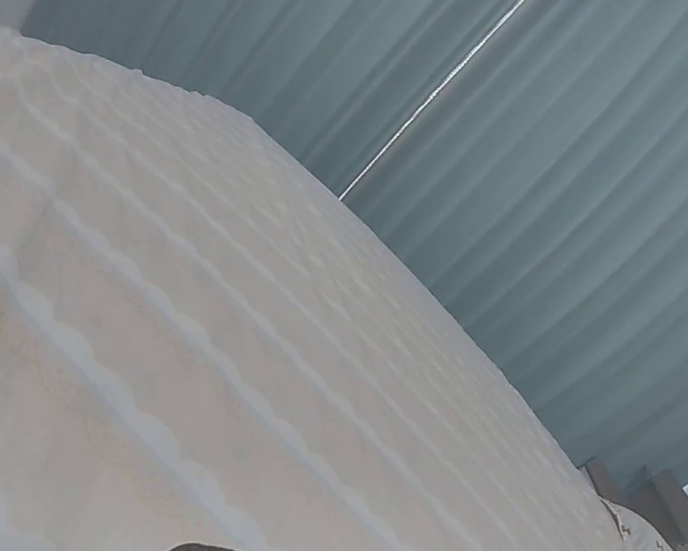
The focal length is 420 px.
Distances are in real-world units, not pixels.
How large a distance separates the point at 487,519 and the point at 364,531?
0.218 m

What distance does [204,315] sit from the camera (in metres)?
0.254

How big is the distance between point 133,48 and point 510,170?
4.630 ft

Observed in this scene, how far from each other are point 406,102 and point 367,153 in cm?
20.0

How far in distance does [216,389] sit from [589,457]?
5.617 ft

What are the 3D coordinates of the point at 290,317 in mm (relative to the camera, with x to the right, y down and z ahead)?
(-44, 34, 348)

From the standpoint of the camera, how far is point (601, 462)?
4.762ft

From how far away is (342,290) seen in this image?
514mm

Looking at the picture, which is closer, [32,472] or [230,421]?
[32,472]

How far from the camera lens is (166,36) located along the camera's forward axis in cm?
140.4

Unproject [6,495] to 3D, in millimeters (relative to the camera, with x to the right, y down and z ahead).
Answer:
(-102, 67, 89)

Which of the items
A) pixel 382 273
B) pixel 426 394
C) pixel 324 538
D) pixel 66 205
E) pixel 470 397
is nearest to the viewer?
pixel 324 538

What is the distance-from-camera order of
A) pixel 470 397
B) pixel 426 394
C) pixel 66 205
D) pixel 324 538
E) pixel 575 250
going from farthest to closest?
pixel 575 250
pixel 470 397
pixel 426 394
pixel 66 205
pixel 324 538

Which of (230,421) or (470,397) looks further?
(470,397)

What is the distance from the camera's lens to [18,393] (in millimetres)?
118

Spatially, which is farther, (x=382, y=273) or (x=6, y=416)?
(x=382, y=273)

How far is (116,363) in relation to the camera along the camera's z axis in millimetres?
168

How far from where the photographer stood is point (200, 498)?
150 millimetres

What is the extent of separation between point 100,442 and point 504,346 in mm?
1446

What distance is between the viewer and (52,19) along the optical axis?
1436mm

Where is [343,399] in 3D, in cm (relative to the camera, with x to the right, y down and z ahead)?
(0.2, 9.3, 31.5)

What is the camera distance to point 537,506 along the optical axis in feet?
1.757

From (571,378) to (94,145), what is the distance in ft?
5.060
